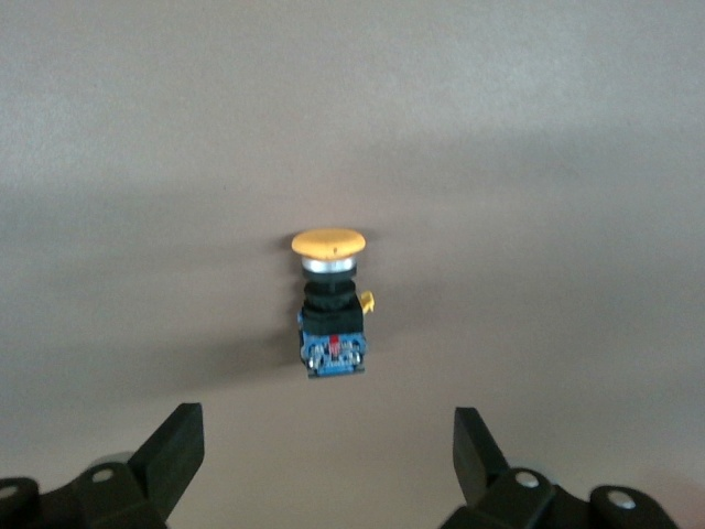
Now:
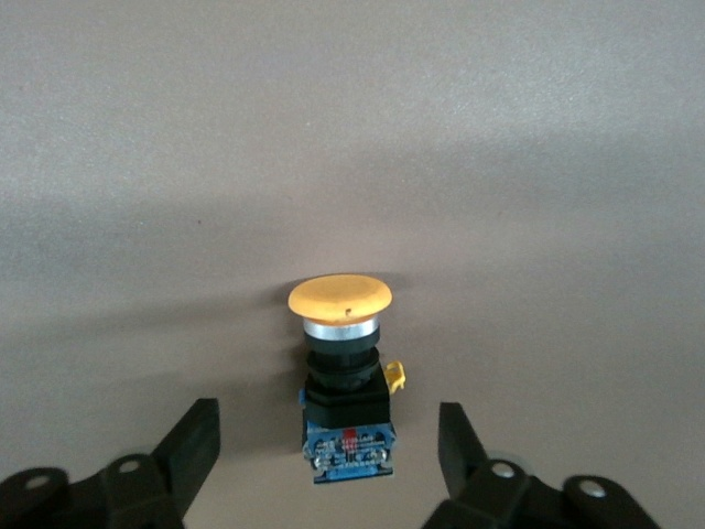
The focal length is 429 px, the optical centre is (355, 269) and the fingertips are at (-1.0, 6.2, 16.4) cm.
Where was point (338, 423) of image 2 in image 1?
[326, 332]
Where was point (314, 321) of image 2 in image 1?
[310, 257]
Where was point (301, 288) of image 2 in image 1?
[300, 236]
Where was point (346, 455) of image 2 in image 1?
[331, 356]
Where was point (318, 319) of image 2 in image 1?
[313, 255]
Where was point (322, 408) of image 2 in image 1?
[314, 322]
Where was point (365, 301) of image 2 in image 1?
[347, 243]
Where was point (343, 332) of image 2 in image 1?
[330, 266]
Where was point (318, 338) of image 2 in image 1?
[312, 271]
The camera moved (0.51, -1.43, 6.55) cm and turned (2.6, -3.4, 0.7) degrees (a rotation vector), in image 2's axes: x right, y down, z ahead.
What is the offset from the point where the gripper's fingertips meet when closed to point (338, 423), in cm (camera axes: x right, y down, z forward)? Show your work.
Match in image 1: (326, 332)
Lens distortion: small
With the camera's turn undone = (326, 332) rotated by (-2.6, 3.4, -0.7) degrees = (352, 352)
Disparity in y = 352 - 423 = -71 px
Pixels from centre = 352 - 269 = 83 px
Depth = (focal length × move down - pixels from centre × move ahead) / disparity = (429 × (-1.43) - 83 × 6.55) / (-71) = (-613.47 - 543.65) / (-71) = -1157.12 / (-71) = 16.3 cm
Right of the camera = (x - centre x) × depth / focal length = (338 - 355) × 16.3 / 429 = -0.6 cm
Down from the camera = (y - centre y) × depth / focal length = (423 - 269) × 16.3 / 429 = 5.9 cm
Offset = (right, down, depth) - fingertips = (-0.6, 5.9, 16.3) - (-1.0, 6.2, 16.4) = (0.4, -0.3, -0.1) cm
If I closed now, would that point be between the fingertips? yes
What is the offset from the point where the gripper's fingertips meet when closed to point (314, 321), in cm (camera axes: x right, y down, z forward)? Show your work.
Match in image 1: (310, 257)
Lens distortion: small
With the camera's turn undone = (310, 257) rotated by (-2.6, 3.4, -0.7) degrees = (336, 277)
Disparity in y = 277 - 321 = -44 px
Pixels from centre = 277 - 269 = 8 px
Depth = (focal length × move down - pixels from centre × move ahead) / disparity = (429 × (-1.43) - 8 × 6.55) / (-44) = (-613.47 - 52.4) / (-44) = -665.87 / (-44) = 15.1 cm
Right of the camera = (x - centre x) × depth / focal length = (314 - 355) × 15.1 / 429 = -1.4 cm
Down from the camera = (y - centre y) × depth / focal length = (321 - 269) × 15.1 / 429 = 1.8 cm
Offset = (right, down, depth) - fingertips = (-1.4, 1.8, 15.1) - (-1.0, 6.2, 16.4) = (-0.4, -4.4, -1.3) cm
If I closed now, would that point be between the fingertips? no
